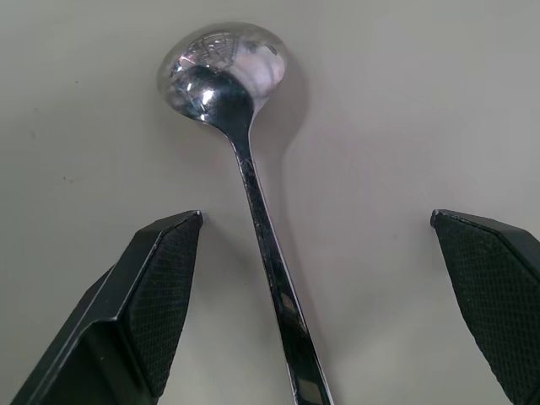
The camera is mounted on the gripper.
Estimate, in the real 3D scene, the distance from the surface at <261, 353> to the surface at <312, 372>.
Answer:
0.016 m
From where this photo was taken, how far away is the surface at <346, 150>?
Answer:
0.110 m
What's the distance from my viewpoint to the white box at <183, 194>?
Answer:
I don't see a white box.
